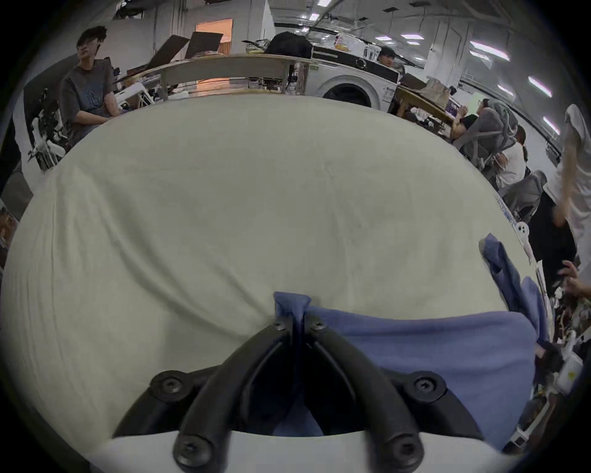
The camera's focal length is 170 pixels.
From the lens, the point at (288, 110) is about 386 mm away.
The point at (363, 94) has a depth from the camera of 840 mm.
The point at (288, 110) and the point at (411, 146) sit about 352 mm from each other.
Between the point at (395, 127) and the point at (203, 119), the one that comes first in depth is the point at (203, 119).
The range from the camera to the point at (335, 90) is 838 mm.
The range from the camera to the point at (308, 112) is 394 mm.
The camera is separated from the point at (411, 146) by 379 mm.
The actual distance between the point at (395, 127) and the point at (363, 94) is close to 655 mm.
